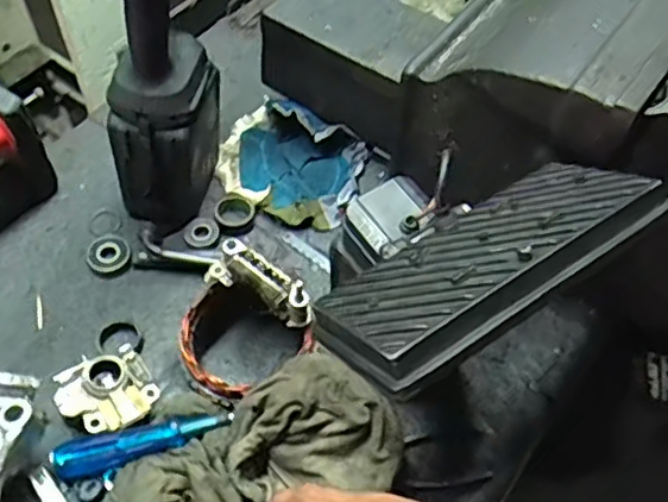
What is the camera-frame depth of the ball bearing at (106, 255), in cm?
68.2
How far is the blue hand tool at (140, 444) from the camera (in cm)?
55.8
